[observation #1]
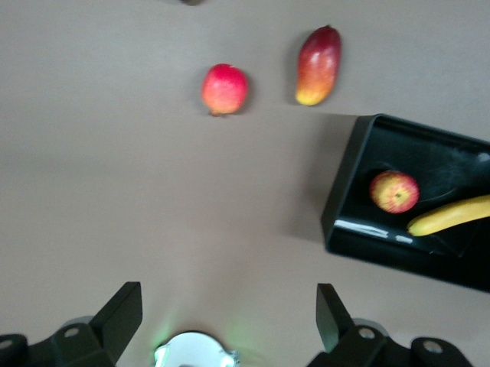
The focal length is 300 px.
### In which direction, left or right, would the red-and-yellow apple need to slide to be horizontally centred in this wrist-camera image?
Left.

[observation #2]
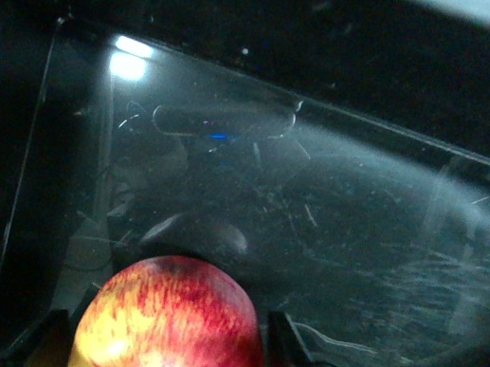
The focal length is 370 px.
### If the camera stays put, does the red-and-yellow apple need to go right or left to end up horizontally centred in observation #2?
Right.

